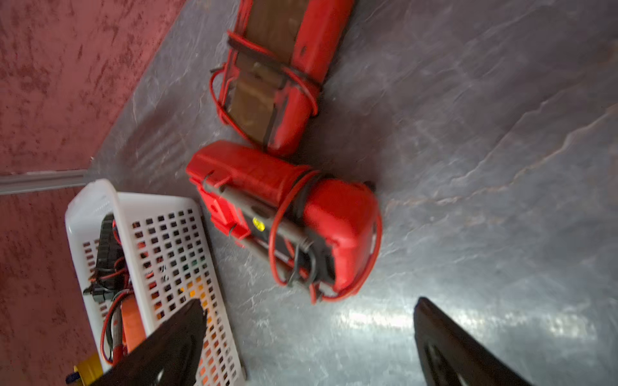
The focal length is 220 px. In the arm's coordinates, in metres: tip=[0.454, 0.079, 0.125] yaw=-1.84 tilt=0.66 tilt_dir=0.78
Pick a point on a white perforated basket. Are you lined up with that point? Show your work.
White perforated basket: pixel (157, 221)
Where the gripper would land if lowered straight down: (347, 269)
Gap right in the image ~ -0.231 m
Gap up in the image ~ -0.009 m (measured in the arm's xy plane; from this camera angle, the point appears above the landing spot)
Image right, in the arm's axes = (cos(yaw), sin(yaw)) = (cos(-1.84), sin(-1.84)) = (-0.266, -0.964)
Image up, in the arm's axes = (-sin(yaw), cos(yaw)) = (0.964, -0.266)
Move = gap right * image right + gap up * image up = -0.231 * (-0.266, -0.964) + (-0.009) * (0.964, -0.266) = (0.053, 0.225) m
New position = tip + move = (0.454, 0.079) + (0.053, 0.225) = (0.507, 0.304) m
Distance to move = sqrt(0.053**2 + 0.225**2) = 0.231 m
Lined up (within 0.02 m)? 0.231 >= 0.02, so no
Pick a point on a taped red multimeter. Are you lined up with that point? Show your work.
Taped red multimeter: pixel (284, 38)
Where the gripper would land if lowered straight down: (347, 269)
Gap right in the image ~ -0.059 m
Gap up in the image ~ 0.140 m
Image right, in the arm's axes = (cos(yaw), sin(yaw)) = (cos(-1.84), sin(-1.84)) = (-0.266, -0.964)
Image up, in the arm's axes = (-sin(yaw), cos(yaw)) = (0.964, -0.266)
Move = gap right * image right + gap up * image up = -0.059 * (-0.266, -0.964) + 0.140 * (0.964, -0.266) = (0.151, 0.020) m
New position = tip + move = (0.454, 0.079) + (0.151, 0.020) = (0.605, 0.099) m
Distance to move = sqrt(0.151**2 + 0.020**2) = 0.152 m
Lined up (within 0.02 m)? 0.152 >= 0.02, so no
